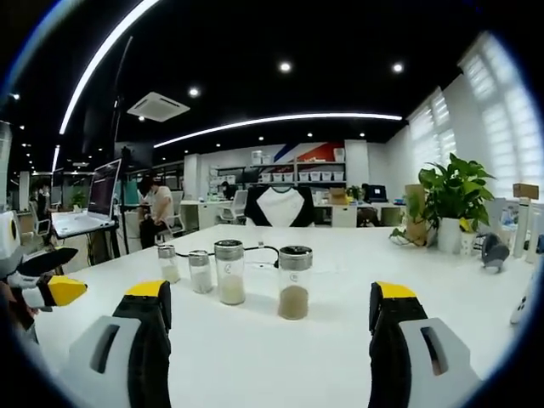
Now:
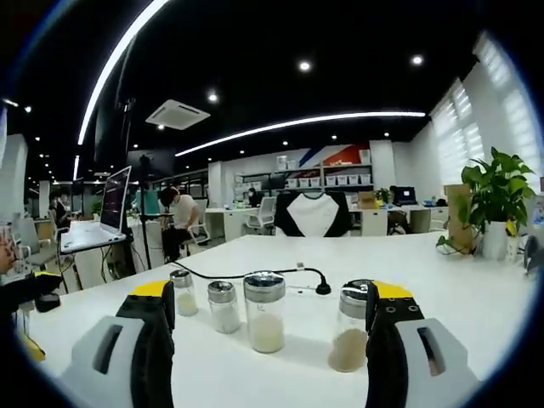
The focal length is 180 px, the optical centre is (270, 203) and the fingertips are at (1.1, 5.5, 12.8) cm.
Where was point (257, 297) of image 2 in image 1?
[223, 255]
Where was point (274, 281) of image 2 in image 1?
[235, 243]
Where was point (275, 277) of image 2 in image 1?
[237, 241]
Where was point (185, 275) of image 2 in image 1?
[169, 248]
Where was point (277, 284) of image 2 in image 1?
[238, 245]
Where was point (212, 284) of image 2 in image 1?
[191, 251]
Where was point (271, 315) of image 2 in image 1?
[235, 275]
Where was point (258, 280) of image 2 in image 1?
[224, 243]
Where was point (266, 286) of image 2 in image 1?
[229, 246]
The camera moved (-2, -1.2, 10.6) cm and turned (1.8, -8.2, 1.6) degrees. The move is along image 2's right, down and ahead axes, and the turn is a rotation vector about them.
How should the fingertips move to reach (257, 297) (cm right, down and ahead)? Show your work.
In image 1: (223, 255)
Lens distortion: too large to triangulate
Depth ≈ 19.0 cm
Right of the camera ≈ -1.5 cm
Down from the camera ≈ 11.1 cm
Offset = (right, down, depth) − fingertips = (-1.5, 11.1, 19.0) − (1.1, 5.5, 12.8) = (-2.6, 5.6, 6.2) cm
If I closed now, would that point be between the fingertips? no
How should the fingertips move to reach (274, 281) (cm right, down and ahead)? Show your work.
In image 1: (235, 243)
Lens distortion: too large to triangulate
Depth ≈ 20.3 cm
Right of the camera ≈ 0.4 cm
Down from the camera ≈ 9.5 cm
Offset = (right, down, depth) − fingertips = (0.4, 9.5, 20.3) − (1.1, 5.5, 12.8) = (-0.7, 4.0, 7.5) cm
If I closed now, would that point be between the fingertips? no
